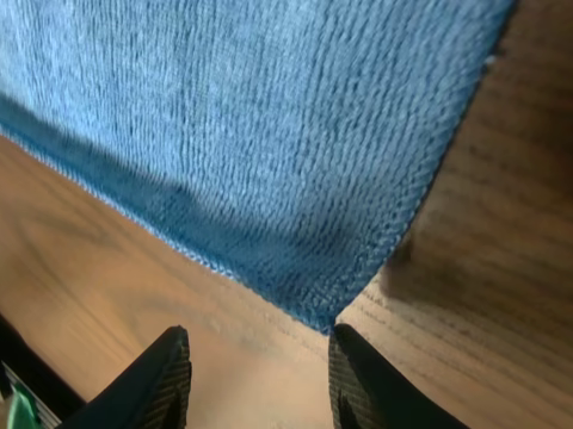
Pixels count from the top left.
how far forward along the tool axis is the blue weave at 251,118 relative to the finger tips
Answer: About 1.0 inches.
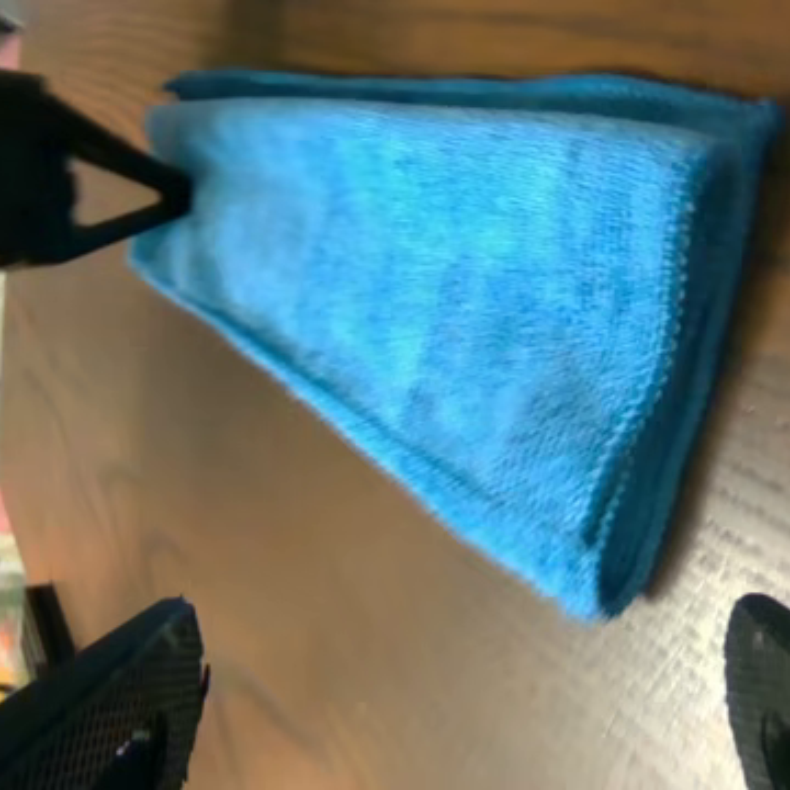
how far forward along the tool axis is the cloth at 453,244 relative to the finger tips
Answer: About 4.0 inches.
